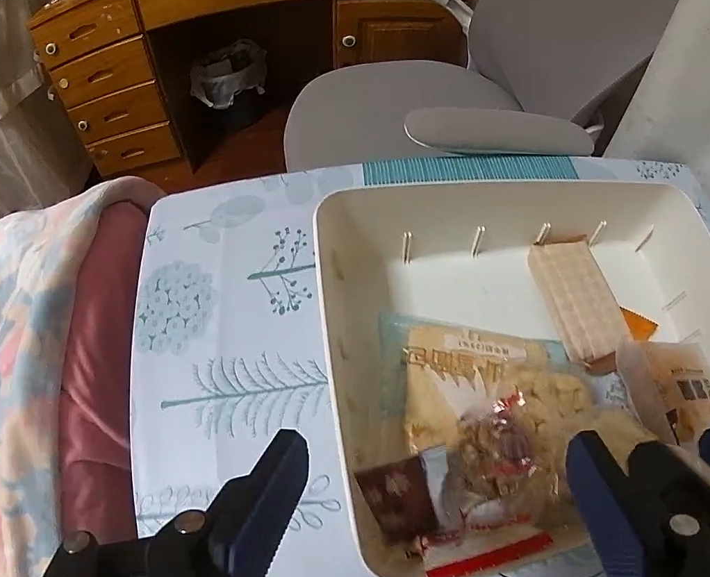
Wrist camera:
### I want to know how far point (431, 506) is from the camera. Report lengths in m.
Approx. 0.218 m

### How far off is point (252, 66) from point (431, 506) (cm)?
Approx. 141.5 cm

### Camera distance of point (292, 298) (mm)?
Approx. 340 mm

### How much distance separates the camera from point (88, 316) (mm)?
Approx. 494 mm

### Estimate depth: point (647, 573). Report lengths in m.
Approx. 0.050 m

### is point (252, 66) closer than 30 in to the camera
No

